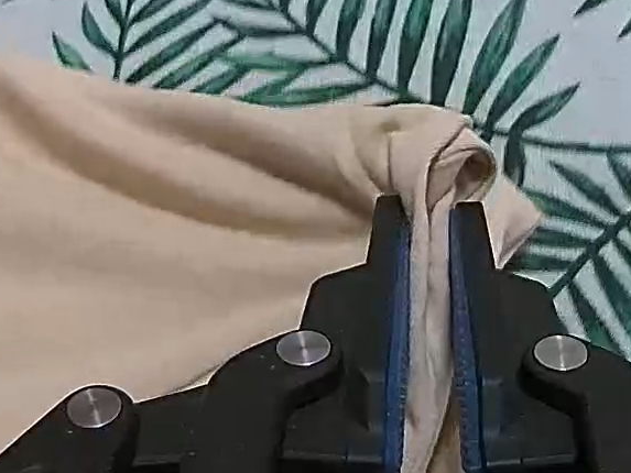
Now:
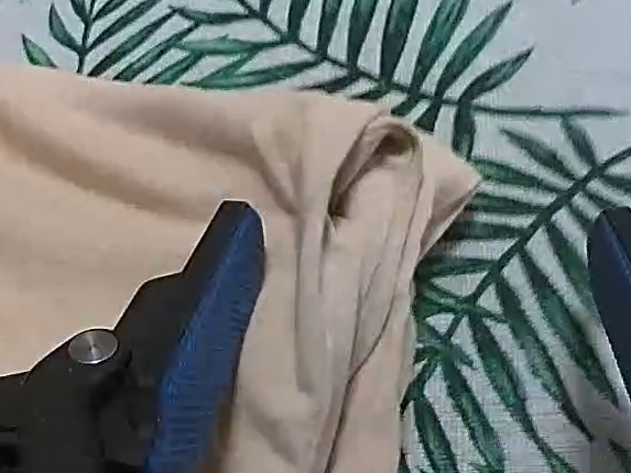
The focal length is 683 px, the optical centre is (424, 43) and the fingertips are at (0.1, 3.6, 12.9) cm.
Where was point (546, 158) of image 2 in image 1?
[593, 193]
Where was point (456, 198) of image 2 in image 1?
[524, 228]
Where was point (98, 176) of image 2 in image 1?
[147, 186]
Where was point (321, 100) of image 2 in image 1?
[408, 117]
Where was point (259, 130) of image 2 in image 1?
[339, 146]
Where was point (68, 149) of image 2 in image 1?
[113, 155]
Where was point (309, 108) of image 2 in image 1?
[395, 126]
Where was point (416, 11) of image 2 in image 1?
[466, 38]
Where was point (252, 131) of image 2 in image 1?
[330, 147]
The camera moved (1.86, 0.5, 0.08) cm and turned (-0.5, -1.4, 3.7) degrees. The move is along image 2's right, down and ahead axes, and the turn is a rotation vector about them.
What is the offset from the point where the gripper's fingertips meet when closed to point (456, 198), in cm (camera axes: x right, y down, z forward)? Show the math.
Same point in image 1: (524, 228)
Lens distortion: small
Without the rotation = (524, 228) rotated by (0.5, 1.4, -3.7) degrees = (552, 215)
Disparity in x = 552 - 456 = 96 px
Pixels from centre = 552 - 424 = 128 px
Depth = (focal length * move right - pixels from centre * move ahead) / disparity = (683 * 1.86 - 128 * 0.08) / 96 = (1270.38 - 10.24) / 96 = 1260.14 / 96 = 13.1 cm
Right of the camera = (x - centre x) * depth / focal length = (456 - 424) * 13.1 / 683 = 0.6 cm
Down from the camera = (y - centre y) * depth / focal length = (198 - 43) * 13.1 / 683 = 3.0 cm
Offset = (right, down, depth) - fingertips = (0.6, 3.0, 13.1) - (0.1, 3.6, 12.9) = (0.5, -0.6, 0.2) cm
If I closed now, would that point be between the fingertips? yes
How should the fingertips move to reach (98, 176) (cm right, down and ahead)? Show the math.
Same point in image 1: (147, 186)
Lens distortion: too large to triangulate
Depth: about 13.9 cm
Right of the camera: about -7.3 cm
Down from the camera: about 3.0 cm
Offset = (right, down, depth) - fingertips = (-7.3, 3.0, 13.9) - (0.1, 3.6, 12.9) = (-7.4, -0.6, 1.0) cm
If I closed now, would that point be between the fingertips? no
